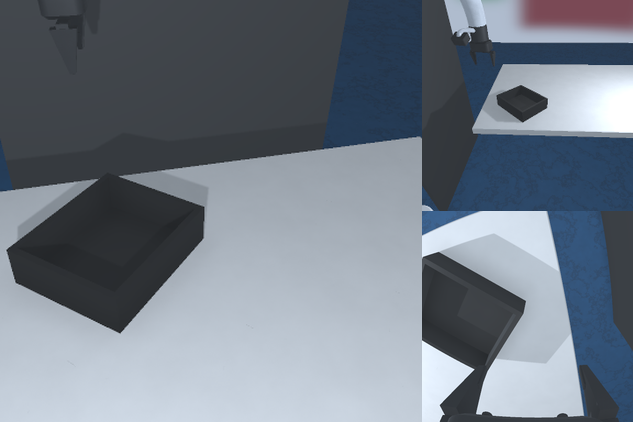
Distance from camera: which is greater, the bin located at (x=461, y=311) or point (x=570, y=406)? Reply in plain English.
Answer:
Point (x=570, y=406) is the farther one.
How far into the scene is point (x=551, y=244), counting from the camera? Round it. Reply in plain English.
Answer:
The camera is 28 centimetres from point (x=551, y=244).
distance camera point (x=426, y=333)
Round it. Reply in plain English.
Answer:
33 centimetres.
How far off is point (x=551, y=244) from the bin located at (x=461, y=311)? Round it. Reply in plain English.
Answer:
They're about 20 centimetres apart.
Camera distance of point (x=491, y=408)? Round it. Reply in plain English.
Answer:
Roughly 46 centimetres.
From this vantage point, how far off is point (x=548, y=256)? Round it. Reply in plain English.
Answer:
It's 29 centimetres away.
What depth would a depth sensor at the camera report for point (x=550, y=277)? Round it. Reply in plain English.
Answer:
Looks like 30 centimetres.
If you stretched a string from point (x=570, y=406) straight to point (x=426, y=333), how long would it be? Round it. Reply in plain English.
Answer:
Close to 38 centimetres.
